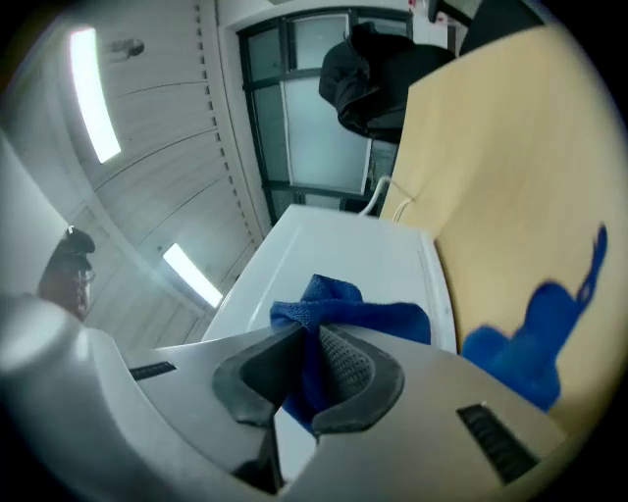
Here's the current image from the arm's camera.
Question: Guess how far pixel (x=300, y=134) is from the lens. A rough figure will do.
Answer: Approximately 78 in

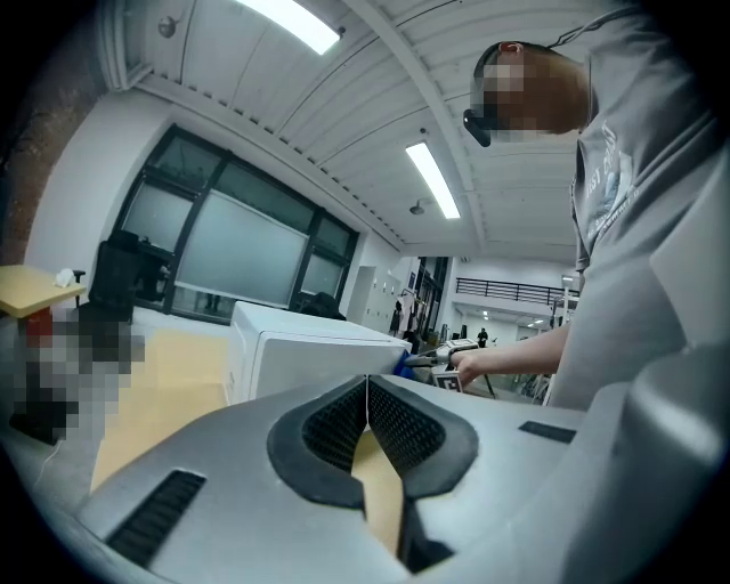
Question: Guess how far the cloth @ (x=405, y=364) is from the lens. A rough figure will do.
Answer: Approximately 17 in

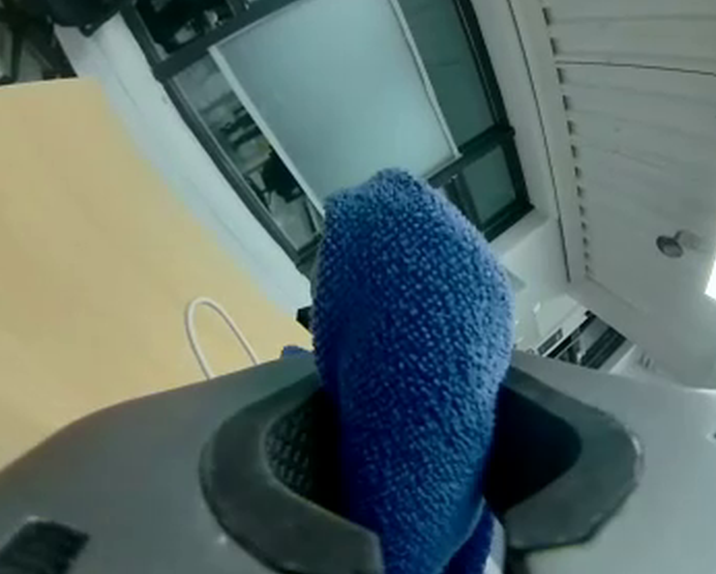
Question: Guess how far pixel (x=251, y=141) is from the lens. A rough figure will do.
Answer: Approximately 79 in

